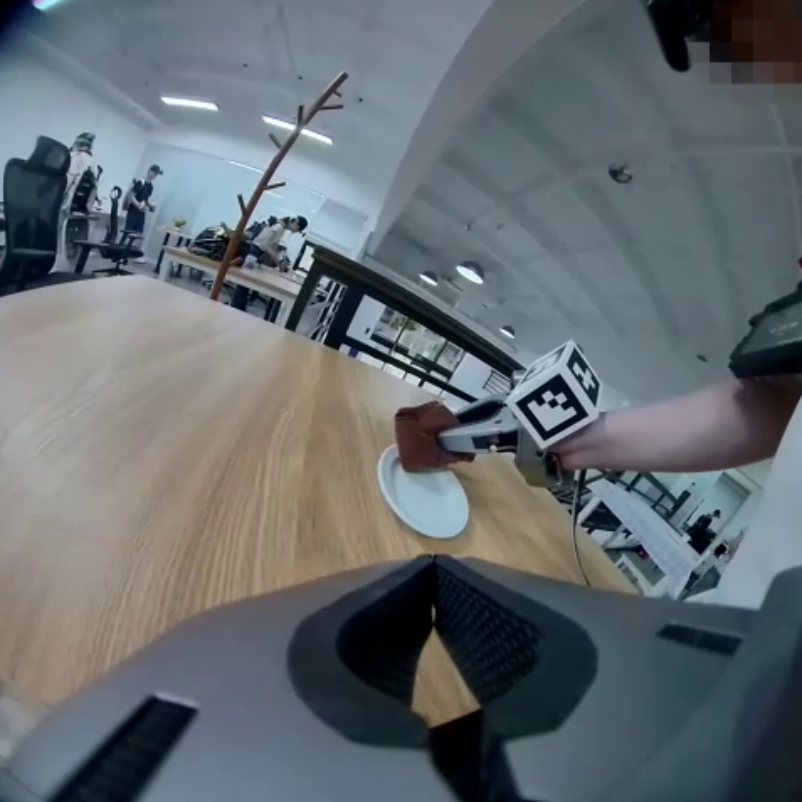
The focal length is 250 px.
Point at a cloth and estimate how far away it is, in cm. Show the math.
Pixel: (424, 441)
Edges: (424, 404), (439, 468)
Apparent span = √((439 − 424)² + (468 − 404)²) = 66 px
Real span ≈ 8.8 cm
Distance from the camera = focal length × real span / apparent span = 250 × 8.8 / 66 = 33.3 cm
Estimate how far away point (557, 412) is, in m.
0.227
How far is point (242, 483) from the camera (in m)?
0.183
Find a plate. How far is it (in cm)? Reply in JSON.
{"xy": [424, 498], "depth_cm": 30.6}
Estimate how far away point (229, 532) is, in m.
0.143
